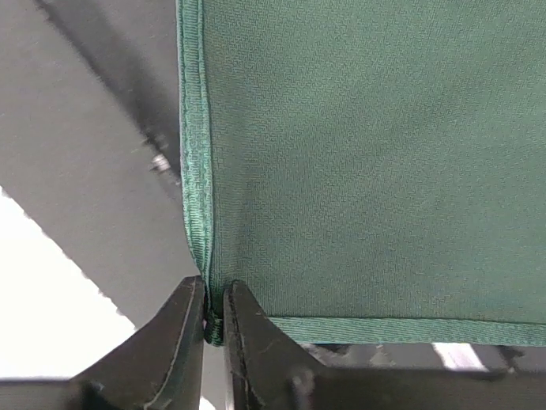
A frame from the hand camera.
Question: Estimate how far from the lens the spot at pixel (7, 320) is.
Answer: About 7.7 inches

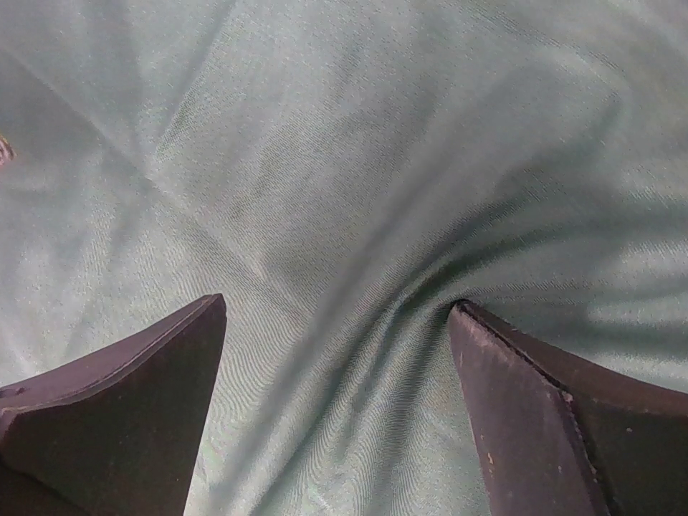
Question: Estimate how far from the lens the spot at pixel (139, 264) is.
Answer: About 7.3 inches

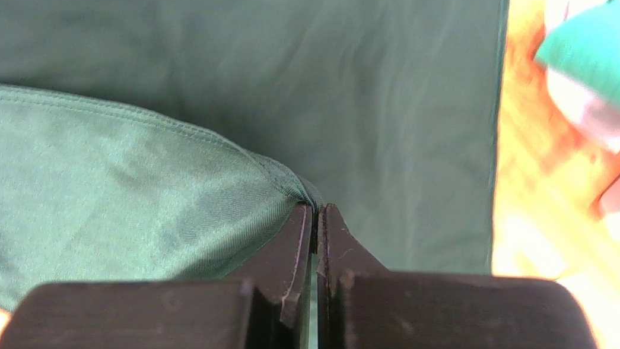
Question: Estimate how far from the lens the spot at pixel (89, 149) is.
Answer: About 7.4 inches

